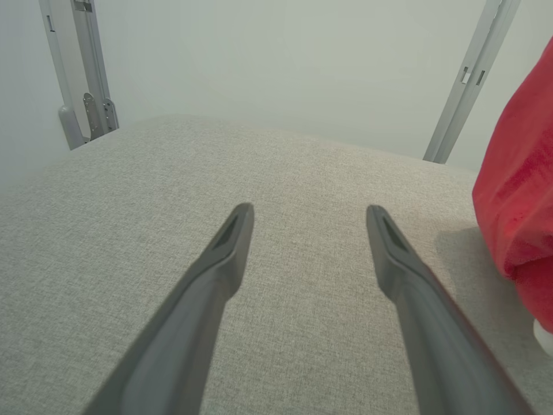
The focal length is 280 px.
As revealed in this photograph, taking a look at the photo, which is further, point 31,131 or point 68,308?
point 31,131

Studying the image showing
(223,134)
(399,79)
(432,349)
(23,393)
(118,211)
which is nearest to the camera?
(432,349)

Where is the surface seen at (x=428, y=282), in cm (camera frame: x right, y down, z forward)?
(3.9, 1.9, 7.0)

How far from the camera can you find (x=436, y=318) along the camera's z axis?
2.41 inches

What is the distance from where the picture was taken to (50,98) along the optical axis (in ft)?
2.436

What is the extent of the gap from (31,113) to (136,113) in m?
0.268

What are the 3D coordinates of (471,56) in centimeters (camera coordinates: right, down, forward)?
(46.2, -36.0, 60.9)

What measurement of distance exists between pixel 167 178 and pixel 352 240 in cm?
21.9

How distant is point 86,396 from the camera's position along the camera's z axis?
171mm

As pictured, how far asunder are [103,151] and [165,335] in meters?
0.396

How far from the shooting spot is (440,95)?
26.43 inches

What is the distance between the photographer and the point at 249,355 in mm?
190

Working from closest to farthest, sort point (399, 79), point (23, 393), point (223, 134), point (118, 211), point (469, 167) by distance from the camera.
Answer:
point (23, 393) < point (118, 211) < point (223, 134) < point (399, 79) < point (469, 167)

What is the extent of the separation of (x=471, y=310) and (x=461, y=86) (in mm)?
657

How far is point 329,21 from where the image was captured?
642 millimetres

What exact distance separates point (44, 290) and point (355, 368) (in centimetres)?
23.0

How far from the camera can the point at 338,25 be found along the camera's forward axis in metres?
0.641

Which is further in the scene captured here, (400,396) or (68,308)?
(68,308)

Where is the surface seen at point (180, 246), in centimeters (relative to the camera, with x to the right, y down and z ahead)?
(-8.3, 3.3, 25.3)

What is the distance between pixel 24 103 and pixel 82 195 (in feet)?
1.963

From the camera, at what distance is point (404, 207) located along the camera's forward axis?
31.9 centimetres

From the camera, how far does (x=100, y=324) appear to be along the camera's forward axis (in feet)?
0.657
